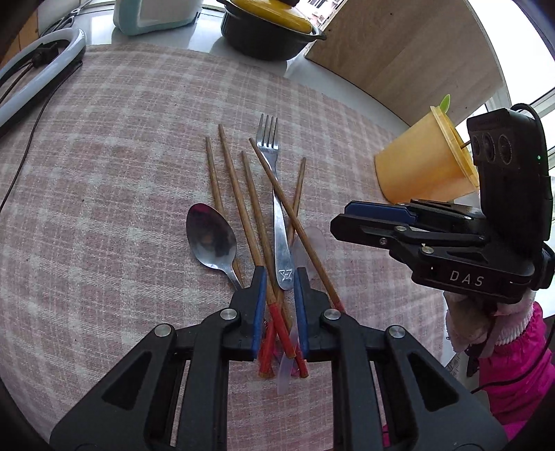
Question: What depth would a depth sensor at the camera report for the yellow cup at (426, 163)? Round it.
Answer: The depth at the yellow cup at (426, 163) is 9 inches.

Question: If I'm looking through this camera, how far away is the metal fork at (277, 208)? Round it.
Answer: The estimated depth of the metal fork at (277, 208) from the camera is 7 inches.

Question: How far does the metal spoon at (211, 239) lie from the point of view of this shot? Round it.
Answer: Relative to the camera, the metal spoon at (211, 239) sits at a depth of 6 inches.

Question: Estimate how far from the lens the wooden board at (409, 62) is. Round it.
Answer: The camera sees the wooden board at (409, 62) at a depth of 13 inches.

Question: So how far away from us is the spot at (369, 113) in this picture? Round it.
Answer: The depth at the spot at (369, 113) is 15 inches.

